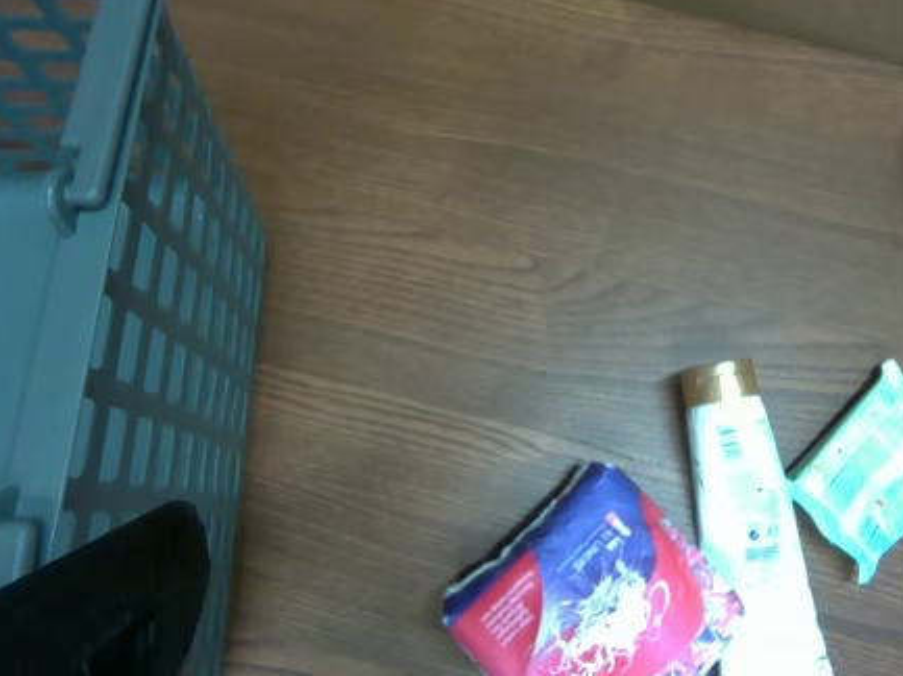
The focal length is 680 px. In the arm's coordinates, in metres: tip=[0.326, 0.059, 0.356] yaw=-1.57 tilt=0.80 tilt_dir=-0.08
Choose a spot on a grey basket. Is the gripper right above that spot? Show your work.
Grey basket: pixel (71, 234)
Spot straight below the gripper: (496, 539)
Error right in the picture ~ -0.135 m
Error up in the picture ~ 0.084 m
Picture right, in the arm's axes = (cos(yaw), sin(yaw)) = (cos(-1.57), sin(-1.57)) = (0.001, -1.000)
Picture up, in the arm's axes = (-sin(yaw), cos(yaw)) = (1.000, 0.001)
Move = error right * picture right + error up * picture up = -0.135 * (0.001, -1.000) + 0.084 * (1.000, 0.001) = (0.084, 0.135) m
Target = tip + move = (0.326, 0.059) + (0.084, 0.135) = (0.410, 0.194) m
Distance to move = sqrt(0.084**2 + 0.135**2) = 0.159 m
Lined up (within 0.02 m)? 0.159 >= 0.02, so no
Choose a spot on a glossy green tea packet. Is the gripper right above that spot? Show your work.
Glossy green tea packet: pixel (876, 470)
Spot straight below the gripper: (496, 539)
Error right in the picture ~ 0.250 m
Error up in the picture ~ 0.046 m
Picture right, in the arm's axes = (cos(yaw), sin(yaw)) = (cos(-1.57), sin(-1.57)) = (0.001, -1.000)
Picture up, in the arm's axes = (-sin(yaw), cos(yaw)) = (1.000, 0.001)
Move = error right * picture right + error up * picture up = 0.250 * (0.001, -1.000) + 0.046 * (1.000, 0.001) = (0.046, -0.250) m
Target = tip + move = (0.326, 0.059) + (0.046, -0.250) = (0.372, -0.191) m
Distance to move = sqrt(0.046**2 + (-0.250)**2) = 0.254 m
Lined up (within 0.02 m)? 0.254 >= 0.02, so no
